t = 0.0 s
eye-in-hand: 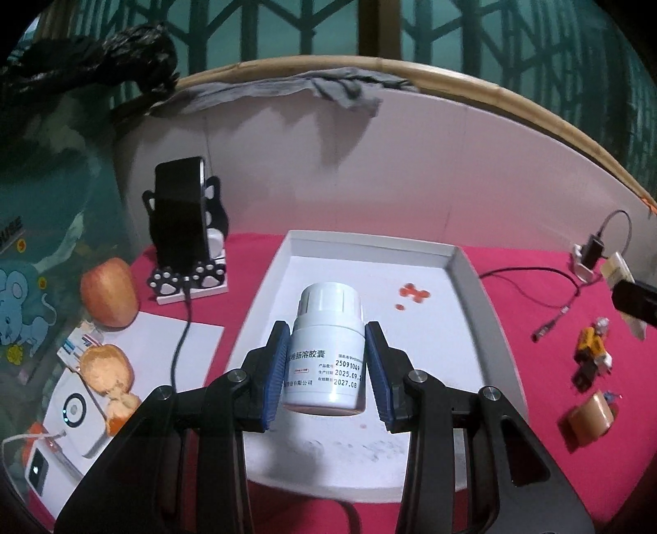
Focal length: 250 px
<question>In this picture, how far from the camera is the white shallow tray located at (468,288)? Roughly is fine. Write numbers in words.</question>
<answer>Twenty-nine centimetres</answer>
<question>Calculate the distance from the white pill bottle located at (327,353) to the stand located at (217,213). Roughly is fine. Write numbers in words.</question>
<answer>Thirty-one centimetres</answer>
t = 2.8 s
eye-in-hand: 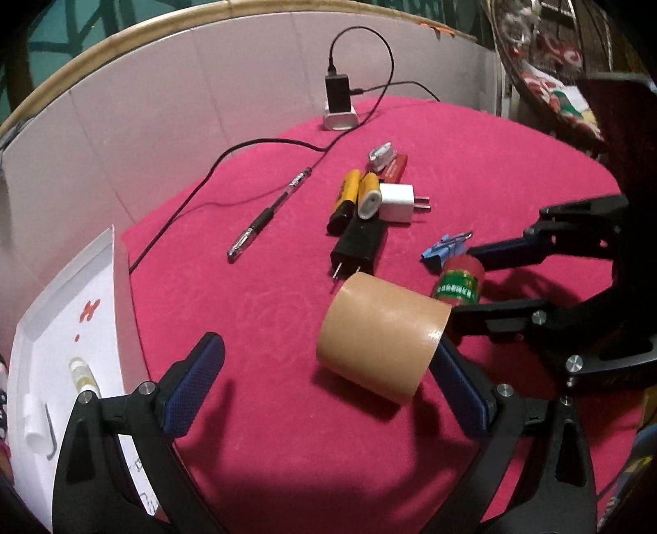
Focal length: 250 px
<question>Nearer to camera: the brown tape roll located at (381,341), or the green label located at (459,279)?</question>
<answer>The brown tape roll</answer>
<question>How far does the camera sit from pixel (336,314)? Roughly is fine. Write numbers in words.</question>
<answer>Eleven centimetres</answer>
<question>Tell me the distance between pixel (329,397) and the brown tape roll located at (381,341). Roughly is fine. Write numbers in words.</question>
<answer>Five centimetres</answer>
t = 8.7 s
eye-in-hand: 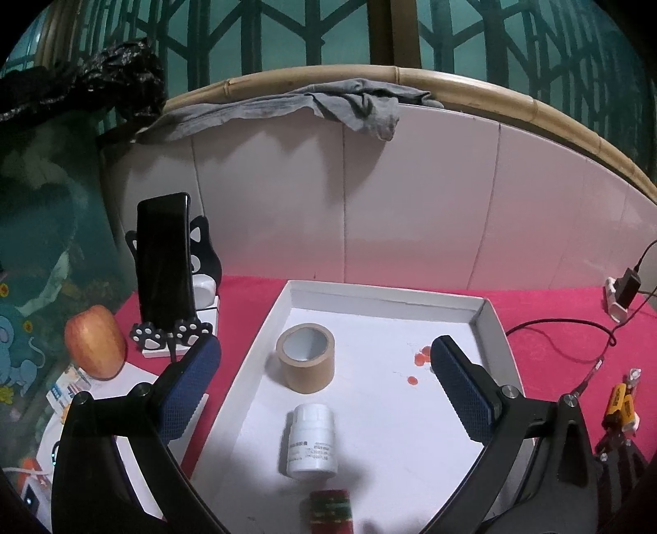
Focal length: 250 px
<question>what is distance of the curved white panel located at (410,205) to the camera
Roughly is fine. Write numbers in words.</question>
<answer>Thirty centimetres</answer>
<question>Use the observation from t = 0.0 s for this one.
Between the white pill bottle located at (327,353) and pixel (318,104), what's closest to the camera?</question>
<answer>The white pill bottle located at (327,353)</answer>
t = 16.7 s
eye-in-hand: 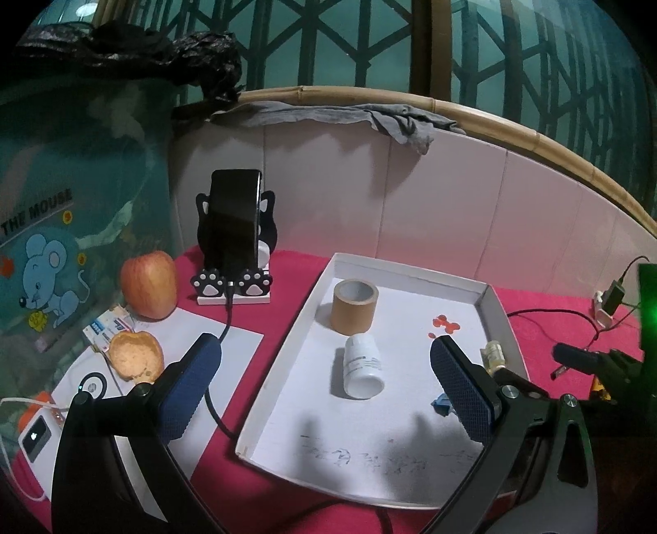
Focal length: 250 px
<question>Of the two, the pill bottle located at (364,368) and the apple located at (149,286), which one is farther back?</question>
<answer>The apple</answer>
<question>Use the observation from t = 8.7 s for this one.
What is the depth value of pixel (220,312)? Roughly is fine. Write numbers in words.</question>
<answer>Thirty-one centimetres</answer>
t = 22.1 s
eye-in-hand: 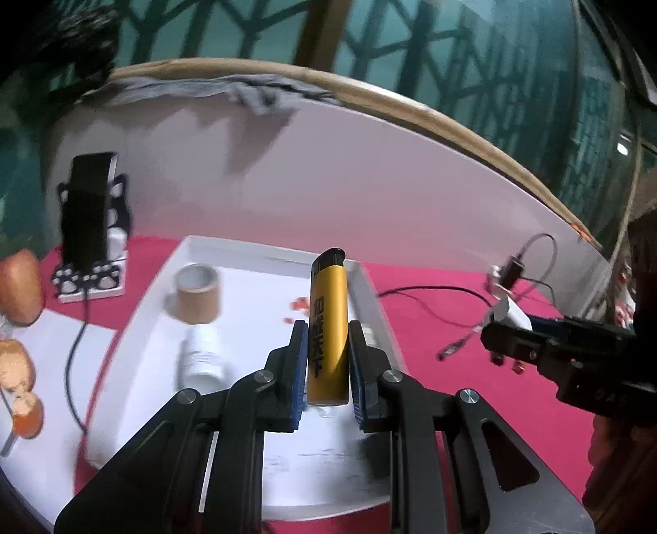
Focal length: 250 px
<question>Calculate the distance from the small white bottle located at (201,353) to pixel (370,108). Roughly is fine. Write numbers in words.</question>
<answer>Forty-one centimetres</answer>
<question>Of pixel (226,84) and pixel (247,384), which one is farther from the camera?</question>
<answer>Pixel (226,84)</answer>
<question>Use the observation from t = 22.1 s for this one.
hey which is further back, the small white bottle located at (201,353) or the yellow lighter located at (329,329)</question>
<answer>The small white bottle</answer>
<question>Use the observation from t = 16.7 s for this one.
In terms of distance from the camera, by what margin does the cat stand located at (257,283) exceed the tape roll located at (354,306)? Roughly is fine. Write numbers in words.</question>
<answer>Five centimetres</answer>
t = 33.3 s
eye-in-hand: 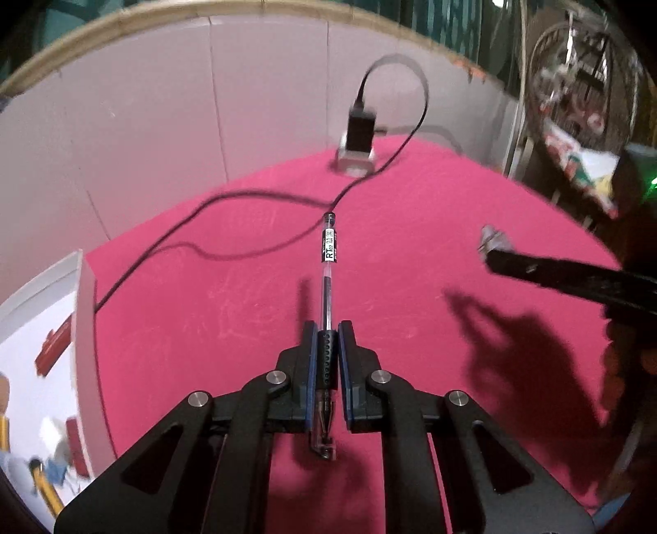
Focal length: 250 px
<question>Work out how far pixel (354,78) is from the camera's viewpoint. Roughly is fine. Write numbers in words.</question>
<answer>Thirty-seven centimetres</answer>
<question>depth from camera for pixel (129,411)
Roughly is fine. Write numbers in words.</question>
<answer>Twelve centimetres</answer>
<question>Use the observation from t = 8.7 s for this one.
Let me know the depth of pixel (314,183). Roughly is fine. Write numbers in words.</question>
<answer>Twenty-nine centimetres</answer>
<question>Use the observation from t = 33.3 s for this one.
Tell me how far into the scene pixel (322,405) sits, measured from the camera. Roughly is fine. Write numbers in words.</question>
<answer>Ten centimetres</answer>
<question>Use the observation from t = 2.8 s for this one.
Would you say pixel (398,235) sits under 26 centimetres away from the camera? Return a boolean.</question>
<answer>True</answer>
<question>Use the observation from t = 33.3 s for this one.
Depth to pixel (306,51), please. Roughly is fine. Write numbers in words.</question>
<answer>Twenty-eight centimetres</answer>
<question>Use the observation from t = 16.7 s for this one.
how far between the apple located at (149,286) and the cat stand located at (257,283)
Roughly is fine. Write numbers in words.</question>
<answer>Fourteen centimetres</answer>
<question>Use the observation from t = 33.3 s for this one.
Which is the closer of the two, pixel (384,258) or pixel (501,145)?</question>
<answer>Pixel (384,258)</answer>
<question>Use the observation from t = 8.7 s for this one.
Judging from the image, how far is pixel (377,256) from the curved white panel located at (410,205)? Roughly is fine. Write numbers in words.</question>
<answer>Eight centimetres</answer>
